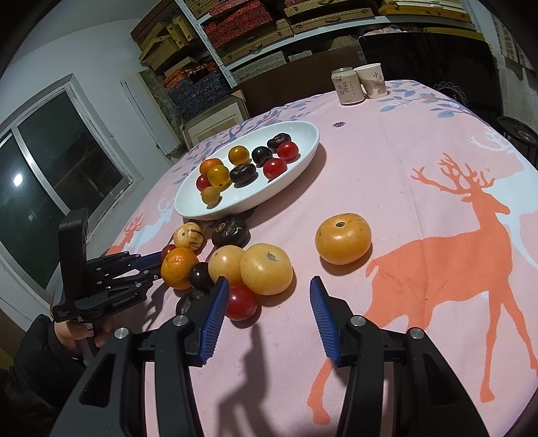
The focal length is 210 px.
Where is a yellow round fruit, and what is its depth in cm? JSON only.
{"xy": [266, 266], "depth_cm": 14.9}
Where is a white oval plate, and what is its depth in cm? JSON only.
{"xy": [307, 131], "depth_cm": 30.6}
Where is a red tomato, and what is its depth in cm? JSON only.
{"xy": [241, 301], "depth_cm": 14.7}
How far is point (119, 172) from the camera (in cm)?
123.0
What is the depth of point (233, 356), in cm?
13.8
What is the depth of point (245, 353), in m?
0.14
